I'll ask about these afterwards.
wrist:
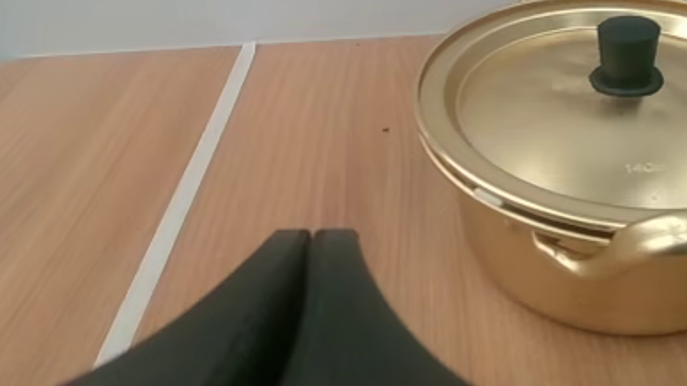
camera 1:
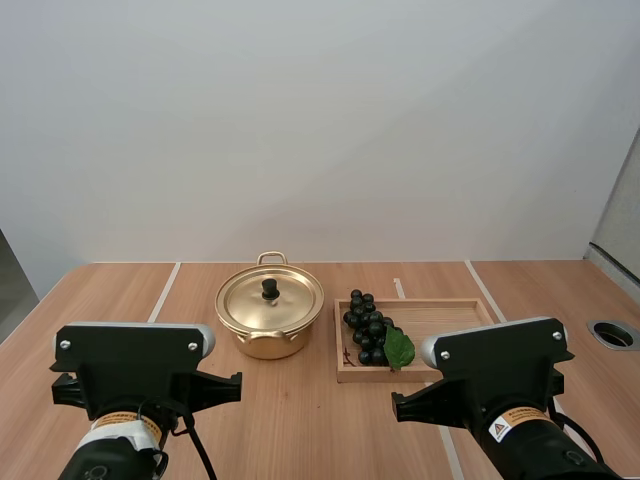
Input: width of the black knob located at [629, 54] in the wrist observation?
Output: ~0.021 meters.
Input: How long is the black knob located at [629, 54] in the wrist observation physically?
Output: ~0.031 meters.
